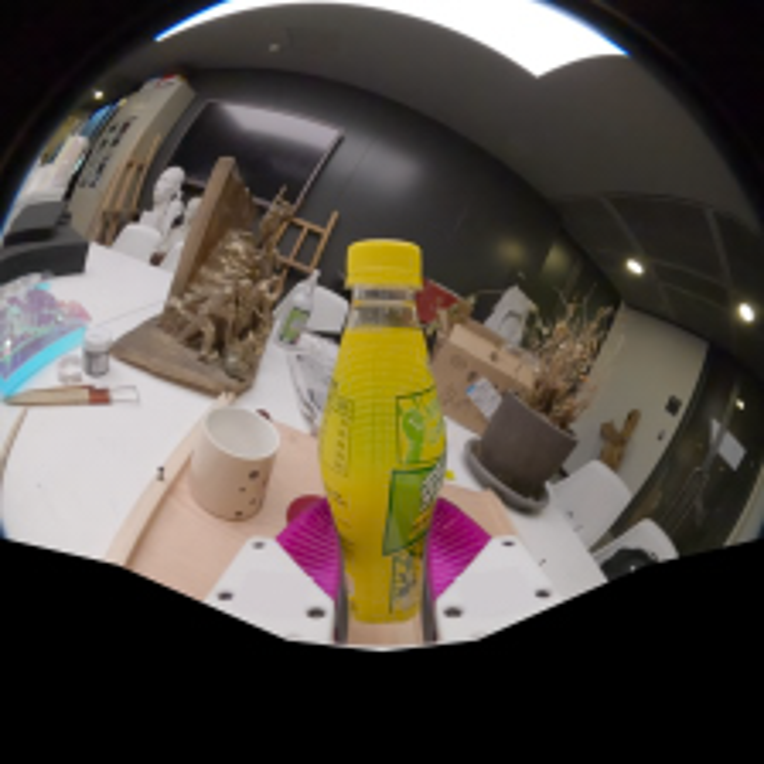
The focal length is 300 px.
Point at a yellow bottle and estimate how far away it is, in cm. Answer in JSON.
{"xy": [383, 434], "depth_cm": 9.9}
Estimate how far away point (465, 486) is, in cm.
59.2
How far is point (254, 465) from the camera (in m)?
0.25
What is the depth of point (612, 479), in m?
1.13
